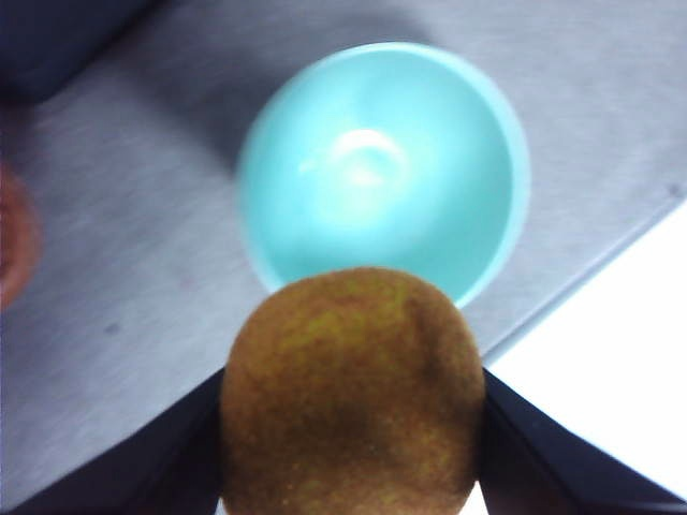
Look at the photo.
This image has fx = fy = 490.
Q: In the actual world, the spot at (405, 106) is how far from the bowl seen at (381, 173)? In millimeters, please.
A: 38 millimeters.
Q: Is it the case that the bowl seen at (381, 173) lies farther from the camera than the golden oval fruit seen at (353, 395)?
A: Yep.
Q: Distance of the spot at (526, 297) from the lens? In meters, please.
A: 0.286 meters.
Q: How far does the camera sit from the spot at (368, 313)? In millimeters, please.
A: 88 millimeters.
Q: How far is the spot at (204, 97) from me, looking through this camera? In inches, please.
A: 9.3 inches.
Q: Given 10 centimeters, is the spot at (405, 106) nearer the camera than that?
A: Nope.
